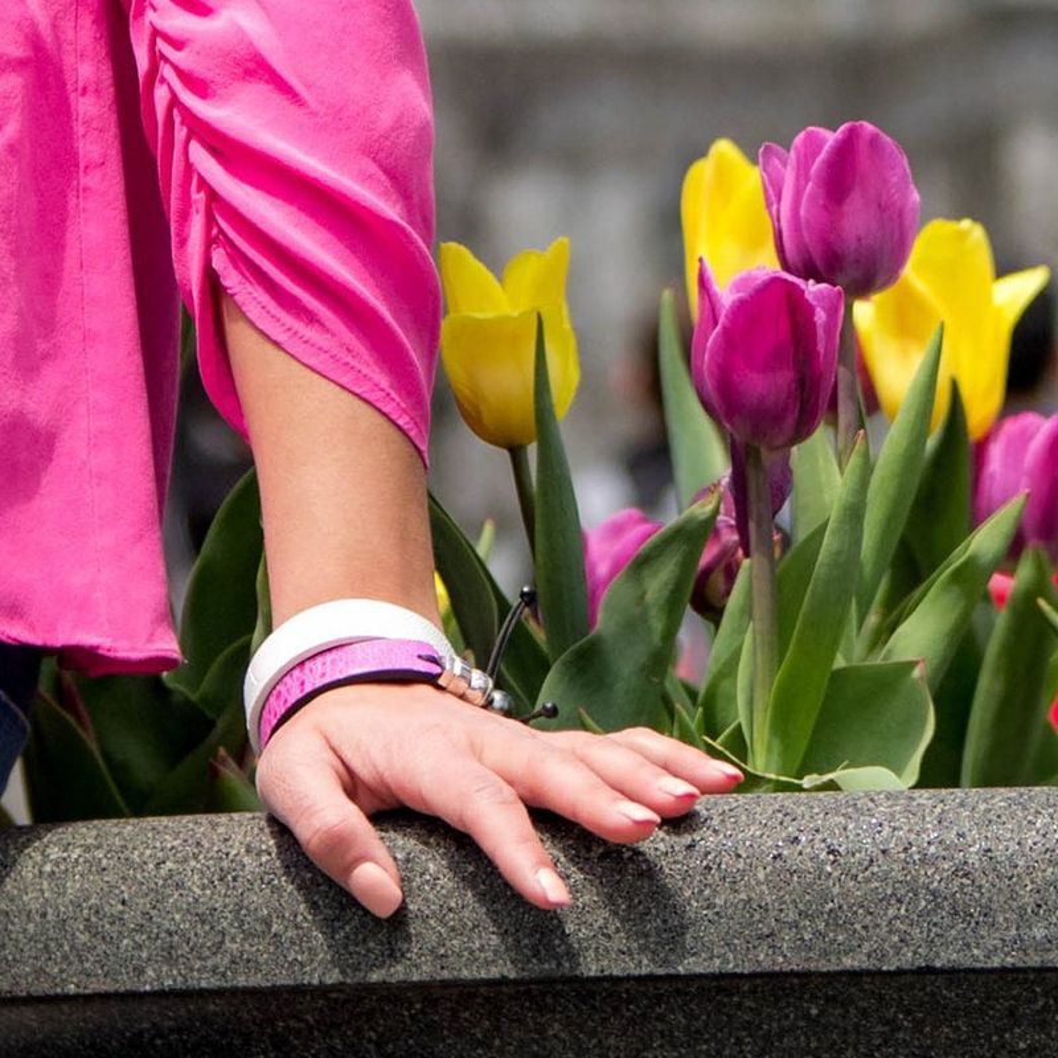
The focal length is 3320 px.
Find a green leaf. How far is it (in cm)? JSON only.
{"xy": [557, 527], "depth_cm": 134.0}
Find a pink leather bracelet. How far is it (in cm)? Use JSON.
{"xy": [347, 673], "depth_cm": 111.4}
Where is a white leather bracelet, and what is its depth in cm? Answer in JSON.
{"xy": [327, 636], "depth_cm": 111.9}
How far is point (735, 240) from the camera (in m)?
1.440
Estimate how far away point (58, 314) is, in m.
1.165
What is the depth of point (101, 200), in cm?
117.9
